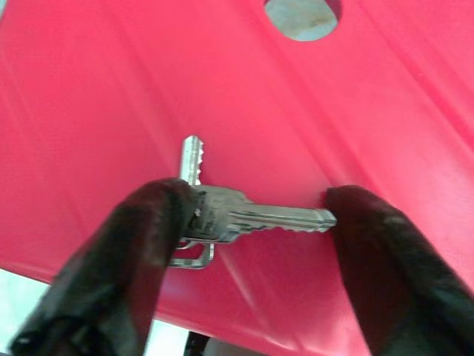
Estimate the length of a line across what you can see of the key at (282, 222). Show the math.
True size ≈ 4.2 cm
Opposite edges: (198, 212), (328, 228)
Size in pixels = sqrt((328 - 198)^2 + (228 - 212)^2) = 131 px
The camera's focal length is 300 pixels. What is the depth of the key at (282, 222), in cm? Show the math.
Depth = focal length * true size / size in pixels = 300 * 4.2 / 131 = 9.6 cm
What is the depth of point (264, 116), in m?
0.111
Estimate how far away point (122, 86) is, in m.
0.119
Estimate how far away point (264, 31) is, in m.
0.118
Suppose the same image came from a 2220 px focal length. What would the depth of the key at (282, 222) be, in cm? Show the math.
Depth = focal length * true size / size in pixels = 2220 * 4.2 / 131 = 71.2 cm
